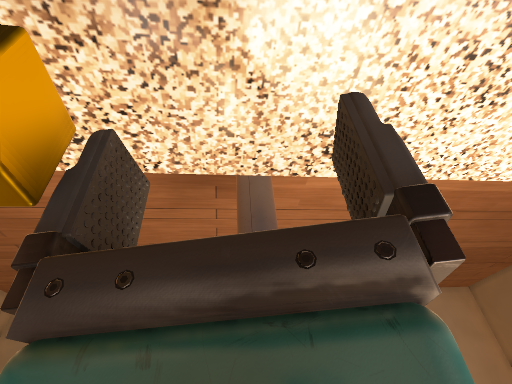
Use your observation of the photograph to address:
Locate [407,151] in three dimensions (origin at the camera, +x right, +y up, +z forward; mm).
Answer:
(48, 13, 87)

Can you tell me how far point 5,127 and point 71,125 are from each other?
0.111 feet

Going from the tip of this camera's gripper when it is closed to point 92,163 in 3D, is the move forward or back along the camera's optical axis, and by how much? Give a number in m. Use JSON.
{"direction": "back", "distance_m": 0.025}

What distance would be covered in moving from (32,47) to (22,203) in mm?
49

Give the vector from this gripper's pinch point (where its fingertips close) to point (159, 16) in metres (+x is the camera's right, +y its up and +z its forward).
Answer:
(-0.054, 0.095, 0.056)

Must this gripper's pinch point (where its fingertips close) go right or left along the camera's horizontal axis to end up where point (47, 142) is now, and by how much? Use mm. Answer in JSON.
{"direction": "left", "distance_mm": 60}

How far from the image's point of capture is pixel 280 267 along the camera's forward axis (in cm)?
6.3

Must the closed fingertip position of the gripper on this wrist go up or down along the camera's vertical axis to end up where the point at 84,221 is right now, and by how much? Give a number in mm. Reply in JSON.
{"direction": "down", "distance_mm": 32}

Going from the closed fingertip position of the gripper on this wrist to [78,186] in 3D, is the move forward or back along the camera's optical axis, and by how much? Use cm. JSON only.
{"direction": "back", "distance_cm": 3.2}

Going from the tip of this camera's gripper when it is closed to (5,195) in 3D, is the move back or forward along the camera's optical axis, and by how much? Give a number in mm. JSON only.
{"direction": "back", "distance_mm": 46}

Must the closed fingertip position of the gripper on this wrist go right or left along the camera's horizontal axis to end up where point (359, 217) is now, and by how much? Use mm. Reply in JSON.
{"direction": "right", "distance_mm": 50}

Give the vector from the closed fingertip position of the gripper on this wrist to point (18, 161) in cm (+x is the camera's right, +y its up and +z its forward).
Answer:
(-5.8, -1.3, -4.8)

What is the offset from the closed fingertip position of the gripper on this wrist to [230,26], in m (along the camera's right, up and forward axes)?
(-0.007, 0.093, 0.063)

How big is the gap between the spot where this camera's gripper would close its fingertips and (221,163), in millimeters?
171

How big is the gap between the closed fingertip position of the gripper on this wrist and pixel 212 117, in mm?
133

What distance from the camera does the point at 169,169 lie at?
30.0 centimetres

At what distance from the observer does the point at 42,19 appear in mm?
182

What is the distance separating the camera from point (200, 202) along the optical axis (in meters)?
1.917

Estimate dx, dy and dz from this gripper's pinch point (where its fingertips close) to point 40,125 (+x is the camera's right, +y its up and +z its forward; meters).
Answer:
(-0.059, 0.000, -0.039)

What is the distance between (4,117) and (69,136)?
0.032 m
